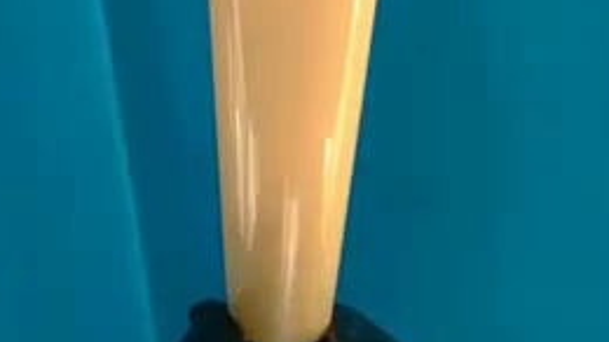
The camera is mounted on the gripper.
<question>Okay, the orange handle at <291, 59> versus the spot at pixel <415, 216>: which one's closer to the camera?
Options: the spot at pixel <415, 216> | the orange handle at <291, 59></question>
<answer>the orange handle at <291, 59></answer>
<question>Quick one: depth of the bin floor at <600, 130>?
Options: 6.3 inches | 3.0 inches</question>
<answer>6.3 inches</answer>
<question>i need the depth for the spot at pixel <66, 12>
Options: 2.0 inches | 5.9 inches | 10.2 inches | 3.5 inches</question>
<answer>5.9 inches</answer>
